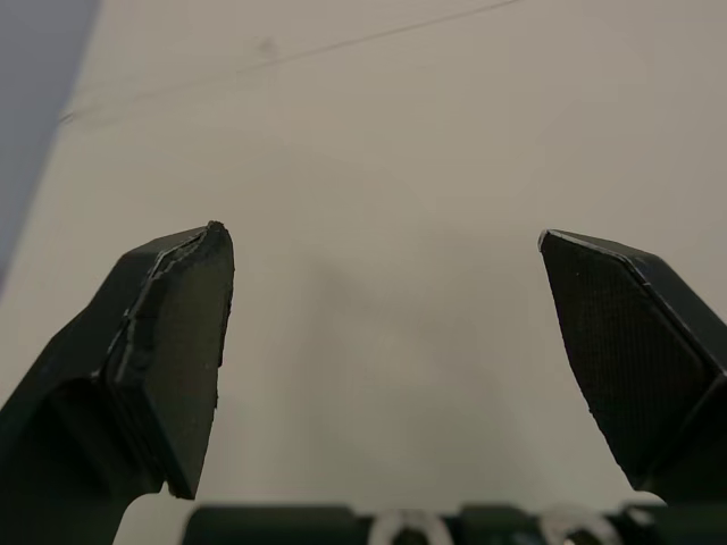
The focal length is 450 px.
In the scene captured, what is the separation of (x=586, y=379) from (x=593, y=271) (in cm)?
2.0

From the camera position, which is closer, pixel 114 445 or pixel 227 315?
pixel 114 445

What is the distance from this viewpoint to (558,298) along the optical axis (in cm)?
9.1

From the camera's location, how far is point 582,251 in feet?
0.27

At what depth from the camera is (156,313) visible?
6.0 cm

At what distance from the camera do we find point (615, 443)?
7.3cm

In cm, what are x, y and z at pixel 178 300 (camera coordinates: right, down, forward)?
(-2.7, 0.4, 6.6)

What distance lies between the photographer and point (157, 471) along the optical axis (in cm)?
6.3

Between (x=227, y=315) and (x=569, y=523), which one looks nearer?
(x=569, y=523)

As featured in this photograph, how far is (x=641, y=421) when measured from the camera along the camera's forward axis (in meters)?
0.07

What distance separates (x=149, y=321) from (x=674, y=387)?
72 mm

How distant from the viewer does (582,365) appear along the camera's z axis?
0.269 ft

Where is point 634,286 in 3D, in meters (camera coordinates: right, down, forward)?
(0.041, 0.002, 0.067)

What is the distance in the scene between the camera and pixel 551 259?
0.09m

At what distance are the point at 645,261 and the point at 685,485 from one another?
33 mm

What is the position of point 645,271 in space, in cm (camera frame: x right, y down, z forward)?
(4.3, 0.0, 6.8)

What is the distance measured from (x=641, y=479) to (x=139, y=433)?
74 millimetres

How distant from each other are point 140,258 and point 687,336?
0.260 feet

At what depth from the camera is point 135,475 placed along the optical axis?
6.2 centimetres
